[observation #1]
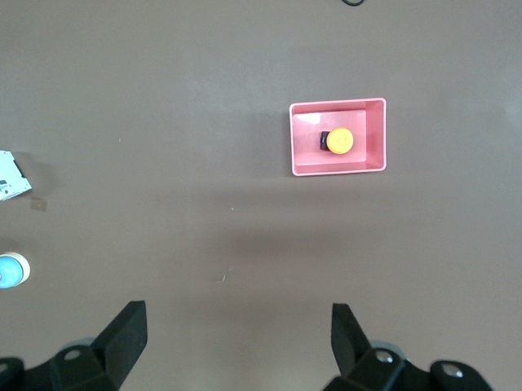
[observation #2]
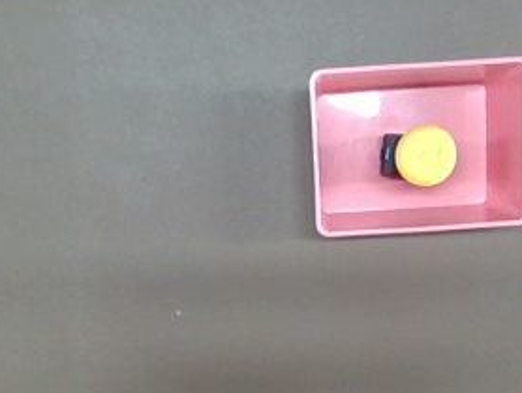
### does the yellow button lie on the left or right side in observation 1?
Right

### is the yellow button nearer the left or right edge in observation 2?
Right

